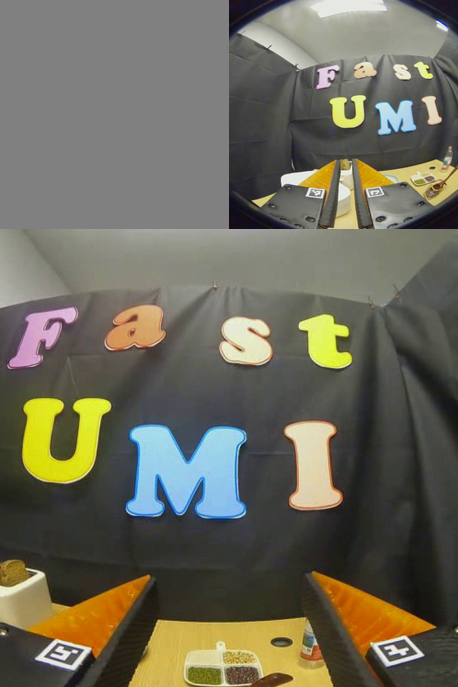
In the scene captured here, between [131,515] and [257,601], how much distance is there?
487 millimetres

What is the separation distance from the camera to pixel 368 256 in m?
1.776

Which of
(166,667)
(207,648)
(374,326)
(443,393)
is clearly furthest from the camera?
(374,326)

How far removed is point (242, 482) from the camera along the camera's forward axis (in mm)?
885

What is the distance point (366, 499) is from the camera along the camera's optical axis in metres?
0.843

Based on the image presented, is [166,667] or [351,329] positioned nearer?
[166,667]

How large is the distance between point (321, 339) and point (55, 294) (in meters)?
2.994

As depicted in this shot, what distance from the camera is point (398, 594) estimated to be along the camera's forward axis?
0.681 metres

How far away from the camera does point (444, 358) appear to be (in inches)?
26.70

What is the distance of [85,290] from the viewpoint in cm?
255.5

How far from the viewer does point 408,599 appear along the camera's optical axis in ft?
2.158

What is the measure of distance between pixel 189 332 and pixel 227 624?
111.4 cm

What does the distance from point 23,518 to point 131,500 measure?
415 mm

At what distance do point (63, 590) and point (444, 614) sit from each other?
114.0 centimetres

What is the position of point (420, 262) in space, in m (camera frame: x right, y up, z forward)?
(1.723, 1.975, 1.615)

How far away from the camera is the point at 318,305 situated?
1.077 metres

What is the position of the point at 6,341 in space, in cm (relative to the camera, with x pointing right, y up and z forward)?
(-101.6, 60.0, 94.5)

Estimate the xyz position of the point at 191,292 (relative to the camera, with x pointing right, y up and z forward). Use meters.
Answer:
(-0.162, 0.795, 1.056)

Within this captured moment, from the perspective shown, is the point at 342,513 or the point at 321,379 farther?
the point at 321,379

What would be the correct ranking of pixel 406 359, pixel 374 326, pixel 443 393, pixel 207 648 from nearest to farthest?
pixel 207 648, pixel 443 393, pixel 406 359, pixel 374 326

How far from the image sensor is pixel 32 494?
82.5 cm

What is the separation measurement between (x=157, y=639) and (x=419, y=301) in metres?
1.449

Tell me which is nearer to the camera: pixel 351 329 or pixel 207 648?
pixel 207 648
